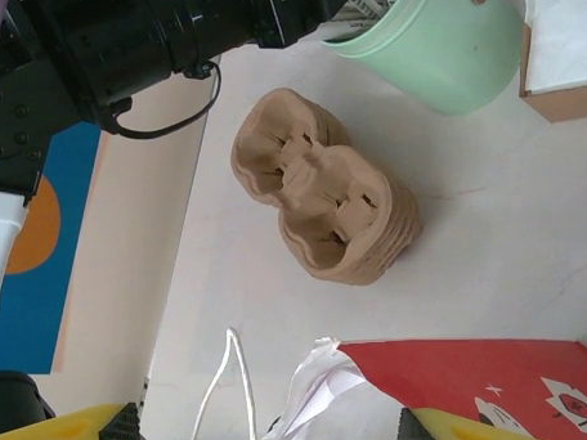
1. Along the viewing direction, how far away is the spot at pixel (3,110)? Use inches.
9.4 inches
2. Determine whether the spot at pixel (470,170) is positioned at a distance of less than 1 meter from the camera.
yes
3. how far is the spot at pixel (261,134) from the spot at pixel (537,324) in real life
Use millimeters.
314 millimeters
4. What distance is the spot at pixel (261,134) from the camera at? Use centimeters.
53.8 centimeters
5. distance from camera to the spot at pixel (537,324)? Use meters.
0.387 meters
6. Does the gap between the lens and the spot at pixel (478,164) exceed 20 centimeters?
yes
